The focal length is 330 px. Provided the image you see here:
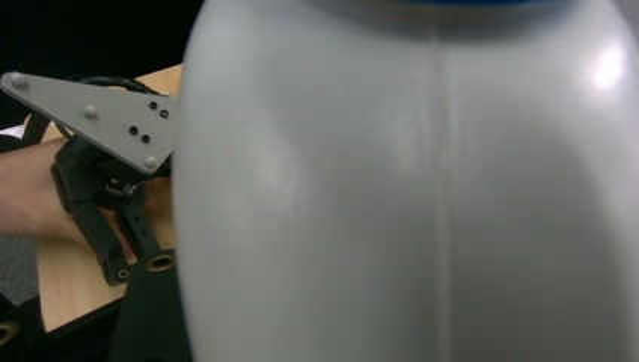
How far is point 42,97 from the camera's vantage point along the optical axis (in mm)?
153

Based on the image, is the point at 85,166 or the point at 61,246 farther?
the point at 61,246

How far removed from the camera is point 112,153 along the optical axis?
0.552ft

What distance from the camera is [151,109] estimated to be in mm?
186

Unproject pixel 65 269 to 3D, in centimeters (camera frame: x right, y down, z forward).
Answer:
(-20.4, 7.1, 26.2)

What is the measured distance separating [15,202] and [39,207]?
16 millimetres

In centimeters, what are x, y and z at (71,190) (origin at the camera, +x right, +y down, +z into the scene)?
(-14.6, 0.6, 19.1)

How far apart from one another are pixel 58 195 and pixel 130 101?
0.279 feet

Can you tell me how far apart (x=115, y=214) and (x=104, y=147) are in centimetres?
6.9

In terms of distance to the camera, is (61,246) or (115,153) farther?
(61,246)

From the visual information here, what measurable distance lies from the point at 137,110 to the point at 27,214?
112mm

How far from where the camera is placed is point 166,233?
0.284m

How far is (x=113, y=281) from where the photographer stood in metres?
0.201

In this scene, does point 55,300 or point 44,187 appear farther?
point 55,300

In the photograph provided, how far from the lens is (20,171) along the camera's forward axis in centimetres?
21.3

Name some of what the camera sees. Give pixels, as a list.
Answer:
- bottle (407, 187)

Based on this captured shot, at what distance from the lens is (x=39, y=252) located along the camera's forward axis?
0.271 m

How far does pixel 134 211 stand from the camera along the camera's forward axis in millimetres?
216
